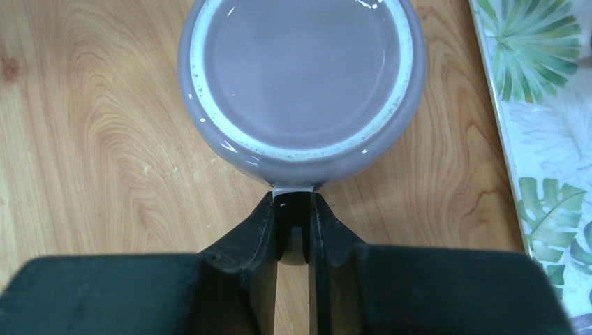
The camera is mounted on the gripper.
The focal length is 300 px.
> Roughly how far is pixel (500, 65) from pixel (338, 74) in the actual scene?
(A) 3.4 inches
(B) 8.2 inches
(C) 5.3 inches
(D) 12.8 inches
C
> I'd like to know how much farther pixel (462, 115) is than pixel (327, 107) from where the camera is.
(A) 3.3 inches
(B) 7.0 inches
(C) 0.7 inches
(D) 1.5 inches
A
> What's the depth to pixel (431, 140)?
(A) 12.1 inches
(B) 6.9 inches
B
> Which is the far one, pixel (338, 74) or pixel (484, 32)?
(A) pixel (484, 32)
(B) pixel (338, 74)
A
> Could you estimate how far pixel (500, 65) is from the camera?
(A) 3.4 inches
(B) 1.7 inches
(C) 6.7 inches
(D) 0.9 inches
C
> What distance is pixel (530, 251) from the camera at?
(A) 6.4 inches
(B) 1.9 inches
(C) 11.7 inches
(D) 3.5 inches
A
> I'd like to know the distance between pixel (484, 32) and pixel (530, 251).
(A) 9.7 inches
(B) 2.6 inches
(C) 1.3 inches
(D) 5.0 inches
D
